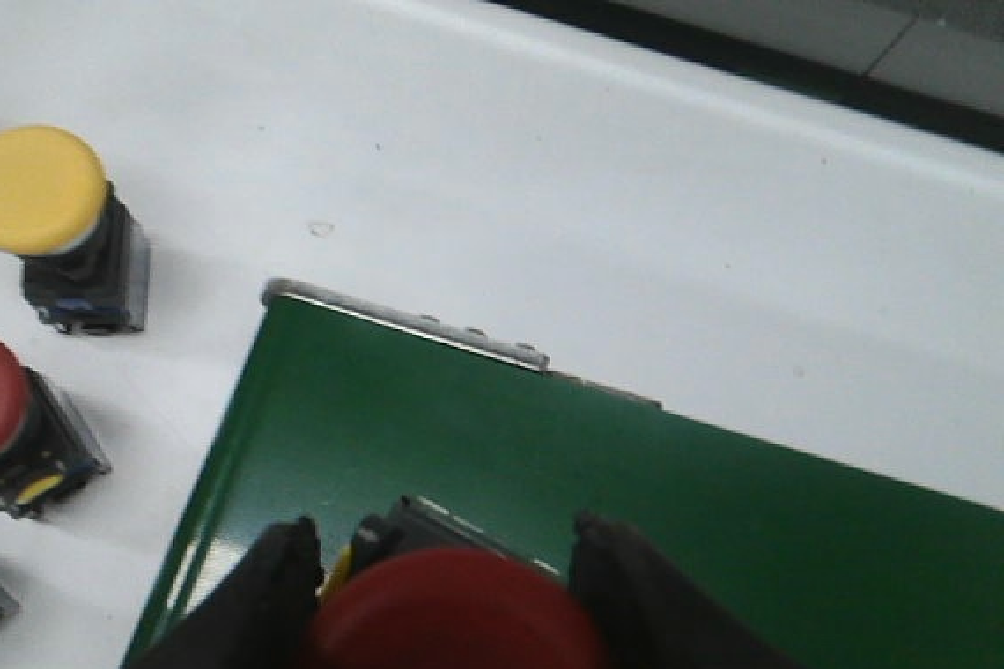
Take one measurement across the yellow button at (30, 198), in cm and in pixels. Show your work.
Physical size ≈ 3.5 cm
Edges: (30, 127), (30, 254)
Size in pixels = 254 - 127 = 127 px
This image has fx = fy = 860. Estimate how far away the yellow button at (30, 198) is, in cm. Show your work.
Distance from the camera = focal length × physical size / size in pixels = 860 × 3.5 / 127 = 23.7 cm
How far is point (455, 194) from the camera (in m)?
0.321
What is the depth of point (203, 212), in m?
0.311
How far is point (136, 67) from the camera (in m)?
0.326
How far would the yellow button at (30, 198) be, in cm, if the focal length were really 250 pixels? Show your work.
Distance from the camera = focal length × physical size / size in pixels = 250 × 3.5 / 127 = 6.9 cm
